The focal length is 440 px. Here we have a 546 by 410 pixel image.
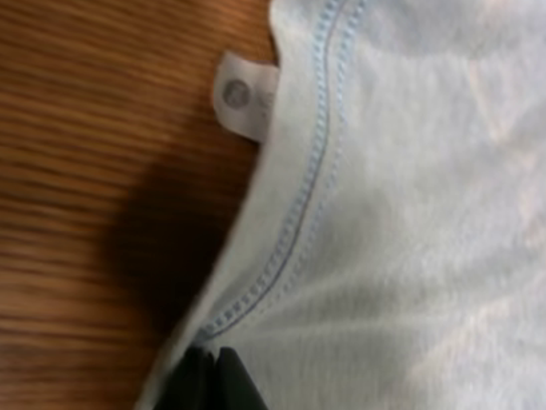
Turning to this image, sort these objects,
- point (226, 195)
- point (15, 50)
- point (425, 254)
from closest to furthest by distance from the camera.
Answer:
point (15, 50), point (226, 195), point (425, 254)

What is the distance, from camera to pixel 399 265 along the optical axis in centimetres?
12.1

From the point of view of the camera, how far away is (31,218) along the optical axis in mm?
81

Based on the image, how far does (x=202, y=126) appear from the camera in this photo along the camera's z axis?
3.83 inches

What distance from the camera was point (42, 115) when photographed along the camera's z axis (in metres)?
0.082

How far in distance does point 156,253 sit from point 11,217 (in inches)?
1.20

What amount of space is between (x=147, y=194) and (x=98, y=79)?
2.6cm

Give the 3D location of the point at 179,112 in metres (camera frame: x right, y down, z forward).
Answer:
(-0.021, -0.020, 0.095)

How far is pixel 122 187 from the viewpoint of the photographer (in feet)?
0.294

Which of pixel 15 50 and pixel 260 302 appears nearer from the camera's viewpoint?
pixel 15 50

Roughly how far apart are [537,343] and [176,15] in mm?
146

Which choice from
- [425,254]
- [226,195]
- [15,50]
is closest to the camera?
[15,50]

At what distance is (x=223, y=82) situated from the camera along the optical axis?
9.9cm

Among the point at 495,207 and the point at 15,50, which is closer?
the point at 15,50

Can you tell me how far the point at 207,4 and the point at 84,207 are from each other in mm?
53

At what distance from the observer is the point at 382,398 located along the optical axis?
12.3 cm

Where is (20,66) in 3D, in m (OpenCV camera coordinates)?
(-0.050, -0.028, 0.080)

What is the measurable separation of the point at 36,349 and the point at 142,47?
0.221 ft

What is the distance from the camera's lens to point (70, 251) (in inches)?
3.35

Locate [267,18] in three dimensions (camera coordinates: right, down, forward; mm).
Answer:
(-2, -44, 103)

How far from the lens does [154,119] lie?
0.093 meters

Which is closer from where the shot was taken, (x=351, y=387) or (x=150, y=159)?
(x=150, y=159)

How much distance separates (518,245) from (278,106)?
0.296 feet
